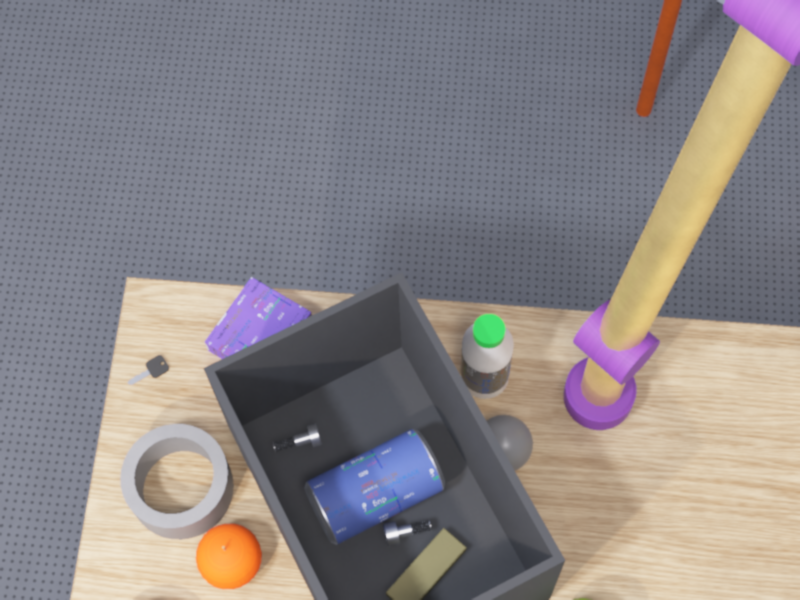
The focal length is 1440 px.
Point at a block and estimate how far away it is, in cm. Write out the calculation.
Pixel: (427, 568)
Endpoints: (414, 560), (437, 581)
Size in the image = √((437 - 414)² + (581 - 560)²) = 31 px
Actual size ≈ 2.9 cm
Depth = focal length · actual size / size in the image = 1440 · 2.9 / 31 = 134.7 cm
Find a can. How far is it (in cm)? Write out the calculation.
Pixel: (375, 486)
Endpoints: (316, 515), (434, 456)
Size in the image = √((434 - 316)² + (515 - 456)²) = 132 px
Actual size ≈ 12.3 cm
Depth = focal length · actual size / size in the image = 1440 · 12.3 / 132 = 134.2 cm
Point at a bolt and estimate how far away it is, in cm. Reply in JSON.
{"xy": [300, 439], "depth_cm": 141.3}
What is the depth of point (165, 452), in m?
1.421
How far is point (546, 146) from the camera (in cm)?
259.3
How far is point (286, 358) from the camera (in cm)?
134.0
